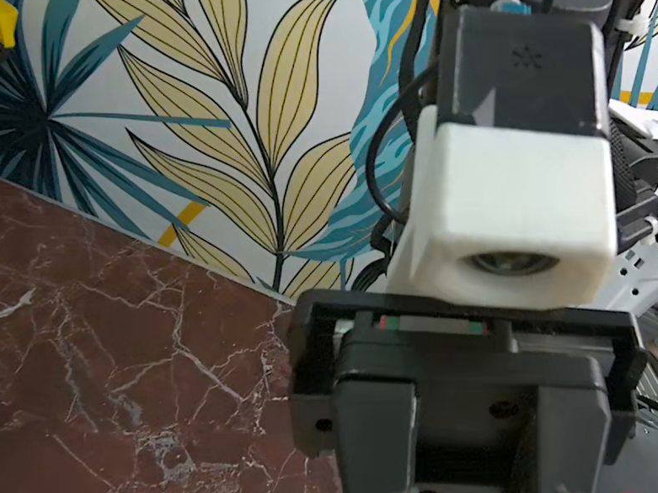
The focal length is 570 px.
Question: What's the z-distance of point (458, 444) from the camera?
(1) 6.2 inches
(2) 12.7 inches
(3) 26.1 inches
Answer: (1)

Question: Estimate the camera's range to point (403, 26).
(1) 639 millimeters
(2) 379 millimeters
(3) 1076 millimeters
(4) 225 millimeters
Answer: (1)

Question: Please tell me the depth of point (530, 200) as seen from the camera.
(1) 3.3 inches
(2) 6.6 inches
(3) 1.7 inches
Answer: (1)

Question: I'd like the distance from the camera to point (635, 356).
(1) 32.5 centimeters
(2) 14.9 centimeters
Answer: (2)

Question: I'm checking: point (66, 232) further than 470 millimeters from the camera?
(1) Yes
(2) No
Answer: (1)

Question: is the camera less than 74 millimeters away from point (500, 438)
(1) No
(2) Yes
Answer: (1)

